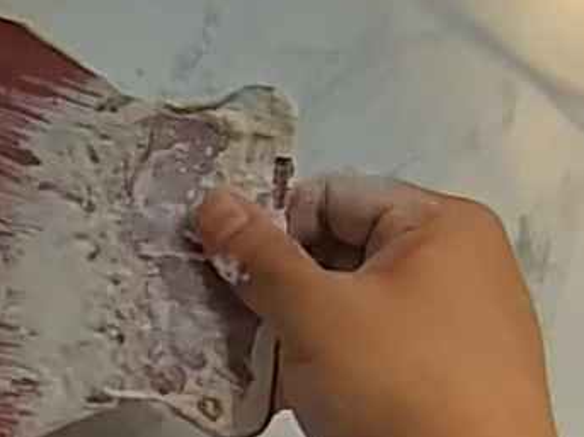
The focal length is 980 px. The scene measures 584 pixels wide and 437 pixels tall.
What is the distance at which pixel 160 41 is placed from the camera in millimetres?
321

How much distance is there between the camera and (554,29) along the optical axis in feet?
1.56

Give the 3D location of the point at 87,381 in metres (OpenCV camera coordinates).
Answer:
(-0.053, 0.043, 0.252)

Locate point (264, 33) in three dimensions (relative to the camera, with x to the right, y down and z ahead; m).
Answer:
(-0.010, -0.065, 0.351)

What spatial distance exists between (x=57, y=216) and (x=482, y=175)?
0.21 metres

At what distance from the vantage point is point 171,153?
26.5 centimetres

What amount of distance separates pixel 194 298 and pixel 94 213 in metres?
0.04

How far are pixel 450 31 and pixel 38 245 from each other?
0.760 ft

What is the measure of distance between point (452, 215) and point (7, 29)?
130 millimetres

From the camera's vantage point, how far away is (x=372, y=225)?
0.25 metres

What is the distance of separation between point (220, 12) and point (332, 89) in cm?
5.5

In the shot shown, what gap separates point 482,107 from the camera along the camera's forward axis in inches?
16.84

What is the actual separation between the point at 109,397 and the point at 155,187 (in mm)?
57

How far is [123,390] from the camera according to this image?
253 millimetres

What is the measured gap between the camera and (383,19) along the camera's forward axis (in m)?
0.40

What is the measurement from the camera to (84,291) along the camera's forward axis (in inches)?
10.10

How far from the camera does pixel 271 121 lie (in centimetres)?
26.5

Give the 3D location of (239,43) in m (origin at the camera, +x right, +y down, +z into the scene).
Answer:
(-0.018, -0.060, 0.342)
